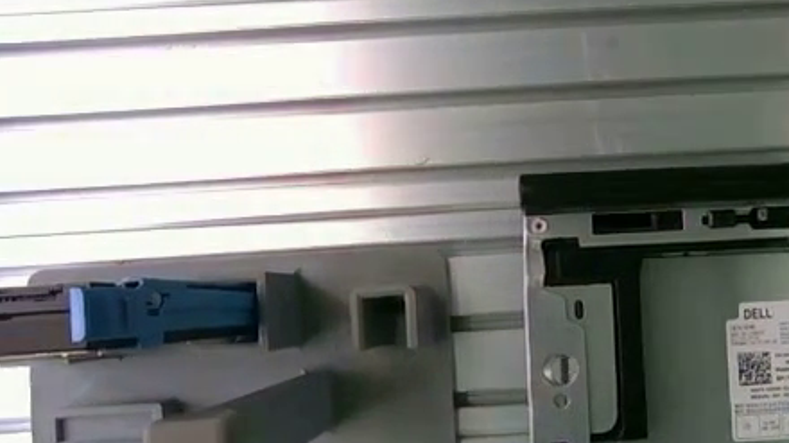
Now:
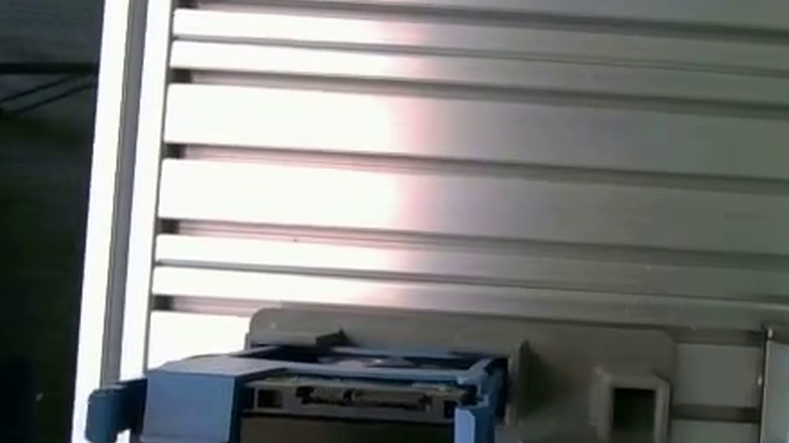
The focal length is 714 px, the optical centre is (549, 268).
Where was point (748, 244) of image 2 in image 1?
[509, 153]
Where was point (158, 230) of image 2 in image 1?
out of view
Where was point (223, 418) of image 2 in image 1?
out of view
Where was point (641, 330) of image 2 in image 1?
[409, 248]
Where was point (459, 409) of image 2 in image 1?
[74, 290]
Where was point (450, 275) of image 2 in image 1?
[222, 216]
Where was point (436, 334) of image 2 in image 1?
[210, 274]
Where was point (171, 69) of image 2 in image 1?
out of view
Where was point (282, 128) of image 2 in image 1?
[46, 93]
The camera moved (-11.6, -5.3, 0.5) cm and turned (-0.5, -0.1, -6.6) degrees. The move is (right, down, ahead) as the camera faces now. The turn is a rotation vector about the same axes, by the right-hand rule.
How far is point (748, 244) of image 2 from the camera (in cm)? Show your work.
Match in image 1: (509, 153)
Lens distortion: small
Without the rotation = (509, 153) rotated by (0.5, 0.1, 6.6) degrees = (524, 143)
Shift in x = 524 - 748 = -224 px
Pixels from centre = 524 - 549 = -25 px
Depth = (focal length * move right - pixels from centre * move ahead) / shift = (714 * (-11.6) - (-25) * 0.5) / (-224) = (-8282.4 - (-12.5)) / (-224) = -8269.9 / (-224) = 36.9 cm
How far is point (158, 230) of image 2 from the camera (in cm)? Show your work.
Match in image 1: out of view, so can't triangulate
Depth by eye ≈ 37.0 cm
